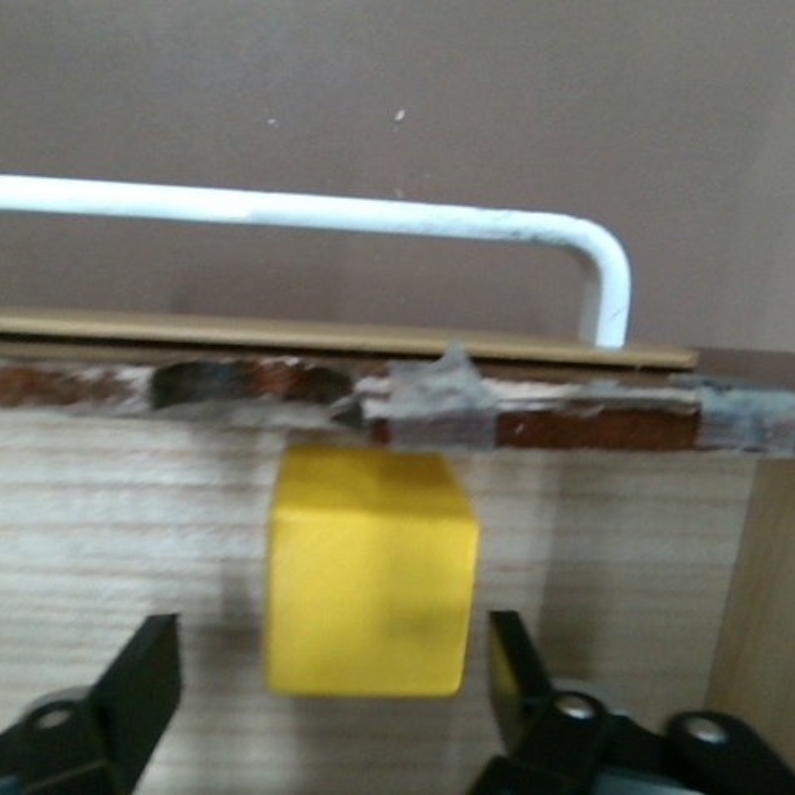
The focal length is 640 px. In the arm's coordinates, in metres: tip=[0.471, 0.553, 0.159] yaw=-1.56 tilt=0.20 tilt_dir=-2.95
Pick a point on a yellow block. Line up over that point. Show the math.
Yellow block: pixel (371, 572)
Going straight down, the gripper lands at: (334, 633)
Gap right in the picture ~ 0.009 m
Gap up in the picture ~ 0.027 m
Picture right, in the arm's axes = (cos(yaw), sin(yaw)) = (cos(-1.56), sin(-1.56)) = (0.011, -1.000)
Picture up, in the arm's axes = (-sin(yaw), cos(yaw)) = (1.000, 0.011)
Move = gap right * picture right + gap up * picture up = 0.009 * (0.011, -1.000) + 0.027 * (1.000, 0.011) = (0.027, -0.009) m
Goal = tip + move = (0.471, 0.553) + (0.027, -0.009) = (0.498, 0.544) m
Distance to move = sqrt(0.027**2 + (-0.009)**2) = 0.028 m
Already lined up (within 0.02 m)? 0.028 >= 0.02, so no
